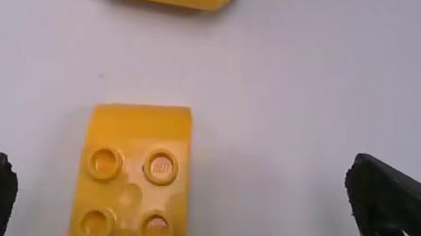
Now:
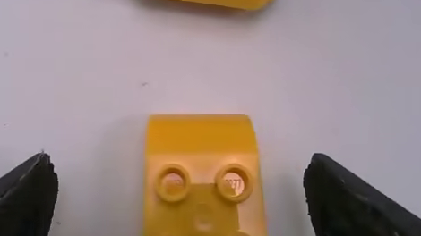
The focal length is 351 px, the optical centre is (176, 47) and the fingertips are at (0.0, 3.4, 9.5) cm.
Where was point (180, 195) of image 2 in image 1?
[109, 174]
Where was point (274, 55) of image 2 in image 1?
[231, 54]
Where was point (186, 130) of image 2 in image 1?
[126, 118]
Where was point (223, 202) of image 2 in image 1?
[150, 183]
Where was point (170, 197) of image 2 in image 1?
[100, 175]
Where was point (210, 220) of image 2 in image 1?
[135, 198]
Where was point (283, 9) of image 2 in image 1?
[245, 11]
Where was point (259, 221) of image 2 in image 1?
[182, 202]
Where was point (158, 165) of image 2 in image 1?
[93, 147]
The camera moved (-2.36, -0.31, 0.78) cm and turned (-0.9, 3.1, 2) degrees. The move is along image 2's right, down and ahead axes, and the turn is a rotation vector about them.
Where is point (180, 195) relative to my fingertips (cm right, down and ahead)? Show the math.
Same point in image 1: (109, 174)
Lens distortion: small
With the camera's turn undone = (109, 174) rotated by (0.9, -3.1, -2) degrees = (94, 172)
Shift in x = 94 - 180 = -86 px
Pixels from centre = 94 - 176 = -82 px
Depth = (focal length * move right - pixels from centre * move ahead) / shift = (351 * (-2.36) - (-82) * 0.78) / (-86) = (-828.36 - (-63.96)) / (-86) = -764.4 / (-86) = 8.9 cm
Right of the camera = (x - centre x) * depth / focal length = (180 - 176) * 8.9 / 351 = 0.1 cm
Down from the camera = (y - centre y) * depth / focal length = (195 - 47) * 8.9 / 351 = 3.8 cm
Offset = (right, down, depth) - fingertips = (0.1, 3.8, 8.9) - (0.0, 3.4, 9.5) = (0.1, 0.4, -0.6) cm
Is that point where the fingertips would close? yes
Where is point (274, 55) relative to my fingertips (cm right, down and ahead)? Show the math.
Same point in image 1: (231, 54)
Lens distortion: small
With the camera's turn undone = (231, 54) rotated by (0.9, -3.1, -2) degrees = (212, 47)
Shift in x = 212 - 274 = -62 px
Pixels from centre = 212 - 176 = 36 px
Depth = (focal length * move right - pixels from centre * move ahead) / shift = (351 * (-2.36) - 36 * 0.78) / (-62) = (-828.36 - 28.08) / (-62) = -856.44 / (-62) = 13.8 cm
Right of the camera = (x - centre x) * depth / focal length = (274 - 176) * 13.8 / 351 = 3.9 cm
Down from the camera = (y - centre y) * depth / focal length = (55 - 47) * 13.8 / 351 = 0.3 cm
Offset = (right, down, depth) - fingertips = (3.9, 0.3, 13.8) - (0.0, 3.4, 9.5) = (3.9, -3.1, 4.3) cm
Is that point where the fingertips would close? no
